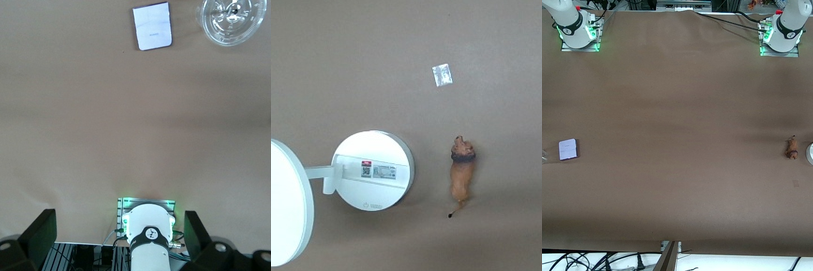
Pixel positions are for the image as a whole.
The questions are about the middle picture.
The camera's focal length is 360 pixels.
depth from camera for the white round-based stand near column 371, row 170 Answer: 21.6 inches
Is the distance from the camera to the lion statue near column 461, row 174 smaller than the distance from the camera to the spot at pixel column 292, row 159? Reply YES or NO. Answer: NO
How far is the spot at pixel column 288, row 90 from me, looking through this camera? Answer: 23.7 inches
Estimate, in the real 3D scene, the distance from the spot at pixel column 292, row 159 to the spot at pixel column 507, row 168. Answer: 12.8 inches
